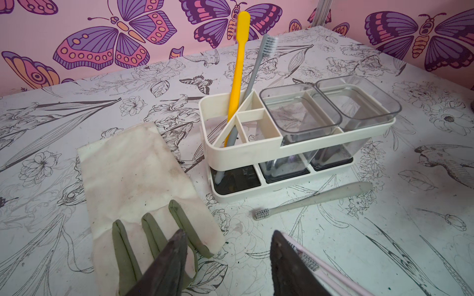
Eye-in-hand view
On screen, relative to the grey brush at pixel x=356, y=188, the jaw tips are lower.
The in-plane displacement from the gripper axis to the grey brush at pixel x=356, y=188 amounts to 183 mm right and 72 mm down.
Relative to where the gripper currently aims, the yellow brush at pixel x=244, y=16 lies 14 mm right and 118 mm up.
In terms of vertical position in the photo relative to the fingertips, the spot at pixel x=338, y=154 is further up.
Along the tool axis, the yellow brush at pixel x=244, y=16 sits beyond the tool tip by 127 mm.
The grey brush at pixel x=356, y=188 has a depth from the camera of 239 mm.
